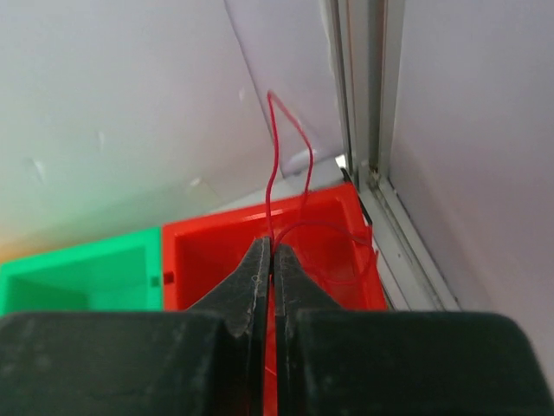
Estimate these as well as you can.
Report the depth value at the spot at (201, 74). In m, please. The spot at (201, 74) sits about 0.206 m away.
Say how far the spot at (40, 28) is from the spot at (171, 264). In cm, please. Approximately 13.1 cm.
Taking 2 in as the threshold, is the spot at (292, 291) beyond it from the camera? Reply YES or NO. YES
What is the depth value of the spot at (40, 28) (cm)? That's 15.7 cm.
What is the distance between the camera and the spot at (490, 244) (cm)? Roughly 19.3 cm from the viewpoint.
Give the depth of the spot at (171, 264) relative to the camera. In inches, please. I'd say 8.6 in.
